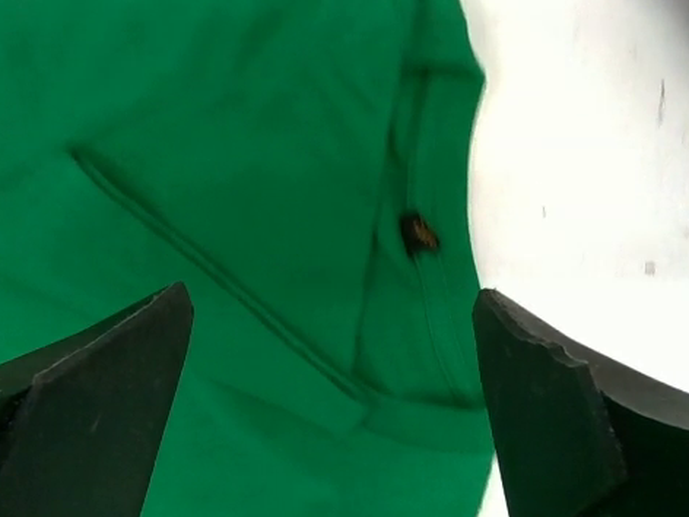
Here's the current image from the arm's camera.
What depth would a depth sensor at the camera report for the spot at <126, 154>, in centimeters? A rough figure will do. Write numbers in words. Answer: twenty-three centimetres
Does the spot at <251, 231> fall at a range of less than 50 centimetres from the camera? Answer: yes
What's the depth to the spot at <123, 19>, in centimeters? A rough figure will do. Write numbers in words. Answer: twenty-three centimetres
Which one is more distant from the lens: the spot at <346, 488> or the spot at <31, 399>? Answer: the spot at <346, 488>
